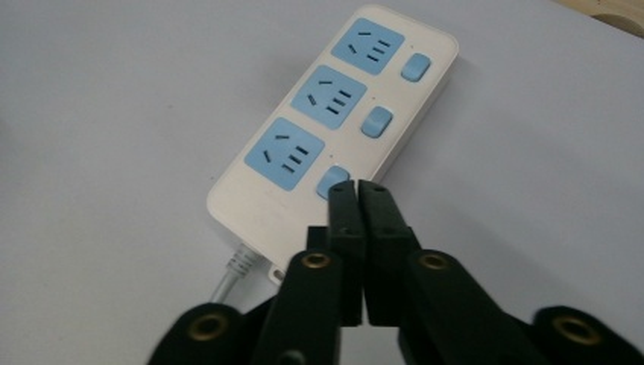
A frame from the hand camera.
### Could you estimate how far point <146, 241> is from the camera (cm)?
Close to 20.5 cm.

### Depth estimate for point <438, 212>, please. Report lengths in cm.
Somewhere near 18.8 cm.

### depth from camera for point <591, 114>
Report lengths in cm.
About 19.2 cm.

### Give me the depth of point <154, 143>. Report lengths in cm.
I'd estimate 22.9 cm.

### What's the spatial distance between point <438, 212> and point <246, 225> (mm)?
The distance is about 106 mm.

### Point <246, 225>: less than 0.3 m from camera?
yes

